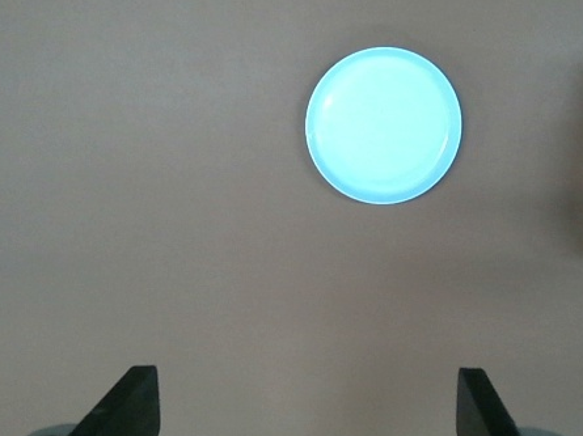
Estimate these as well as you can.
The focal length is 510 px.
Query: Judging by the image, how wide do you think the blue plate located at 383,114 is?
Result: 18.5 centimetres
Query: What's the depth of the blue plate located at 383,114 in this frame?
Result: 61.4 centimetres
